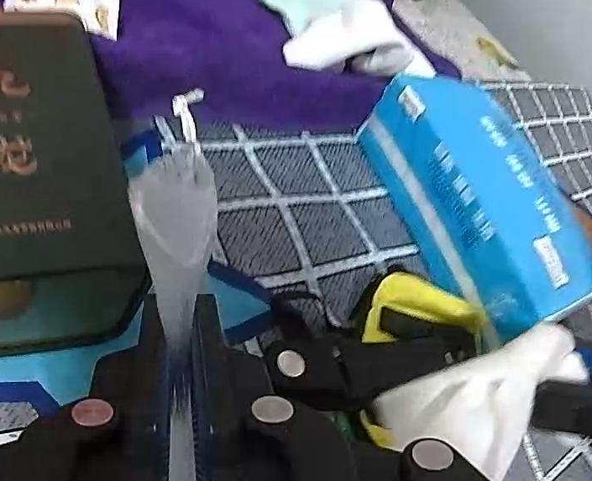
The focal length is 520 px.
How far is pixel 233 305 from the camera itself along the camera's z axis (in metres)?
0.21

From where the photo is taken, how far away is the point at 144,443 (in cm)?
7.6

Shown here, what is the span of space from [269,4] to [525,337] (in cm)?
28.9

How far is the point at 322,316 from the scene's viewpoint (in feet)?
0.77

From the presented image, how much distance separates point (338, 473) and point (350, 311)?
17.5 centimetres

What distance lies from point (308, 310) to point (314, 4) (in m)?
0.22

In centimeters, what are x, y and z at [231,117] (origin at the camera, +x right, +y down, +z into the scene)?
(-3.4, -6.5, 26.8)

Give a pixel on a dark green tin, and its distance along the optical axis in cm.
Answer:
(0, 175), 12.7 cm

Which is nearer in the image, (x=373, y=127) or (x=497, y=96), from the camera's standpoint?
(x=373, y=127)

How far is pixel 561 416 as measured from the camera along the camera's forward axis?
149 millimetres

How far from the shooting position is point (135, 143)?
0.23 meters

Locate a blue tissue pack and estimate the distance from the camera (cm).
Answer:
[479, 201], 24.6 cm

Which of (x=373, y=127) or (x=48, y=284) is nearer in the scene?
(x=48, y=284)

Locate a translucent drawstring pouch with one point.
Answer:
[176,234]

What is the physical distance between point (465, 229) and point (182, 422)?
0.18 m

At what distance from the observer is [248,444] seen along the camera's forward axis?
78 millimetres

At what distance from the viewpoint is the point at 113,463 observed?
0.07 metres

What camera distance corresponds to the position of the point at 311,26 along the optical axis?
0.31 meters

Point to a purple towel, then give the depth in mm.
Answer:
[201,33], 299 mm

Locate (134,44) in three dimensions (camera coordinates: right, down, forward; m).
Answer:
(-0.071, -0.089, 0.214)

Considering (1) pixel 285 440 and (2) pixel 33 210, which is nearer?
(1) pixel 285 440
